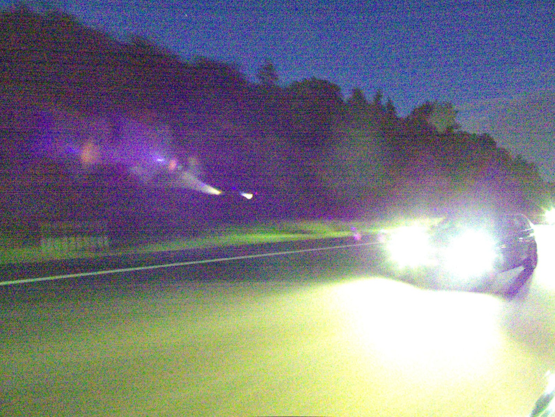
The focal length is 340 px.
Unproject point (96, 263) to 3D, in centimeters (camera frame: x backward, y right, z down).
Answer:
(-919, -469, 138)

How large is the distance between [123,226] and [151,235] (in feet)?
4.31

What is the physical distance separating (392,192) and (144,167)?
850 inches

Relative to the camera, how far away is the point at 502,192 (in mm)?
49118

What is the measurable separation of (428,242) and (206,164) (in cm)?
1528

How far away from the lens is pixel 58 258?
32.8ft

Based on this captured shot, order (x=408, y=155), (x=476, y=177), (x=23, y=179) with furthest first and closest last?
(x=476, y=177), (x=408, y=155), (x=23, y=179)

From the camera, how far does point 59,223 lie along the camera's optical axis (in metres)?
13.7

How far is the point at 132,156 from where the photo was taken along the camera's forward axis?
58.2 ft

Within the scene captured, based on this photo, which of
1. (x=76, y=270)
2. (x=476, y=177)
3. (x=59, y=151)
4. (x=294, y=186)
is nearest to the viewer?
(x=76, y=270)

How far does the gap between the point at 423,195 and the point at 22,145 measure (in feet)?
106

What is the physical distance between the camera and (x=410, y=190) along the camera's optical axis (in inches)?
1296

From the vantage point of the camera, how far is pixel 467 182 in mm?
43135

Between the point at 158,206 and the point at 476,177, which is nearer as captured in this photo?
the point at 158,206

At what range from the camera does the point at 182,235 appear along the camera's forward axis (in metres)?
14.6

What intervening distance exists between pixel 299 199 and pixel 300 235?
6506 millimetres

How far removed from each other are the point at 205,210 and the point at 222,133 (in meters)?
7.28

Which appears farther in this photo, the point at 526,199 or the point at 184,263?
the point at 526,199

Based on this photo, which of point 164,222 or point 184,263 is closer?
point 184,263

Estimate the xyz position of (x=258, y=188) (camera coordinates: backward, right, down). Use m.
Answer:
(-21.48, -1.15, -1.18)

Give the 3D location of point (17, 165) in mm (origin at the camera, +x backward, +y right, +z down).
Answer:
(-14633, -10674, -1691)

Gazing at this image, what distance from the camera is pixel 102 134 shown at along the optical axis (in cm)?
1722

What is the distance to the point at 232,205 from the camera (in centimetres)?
1938
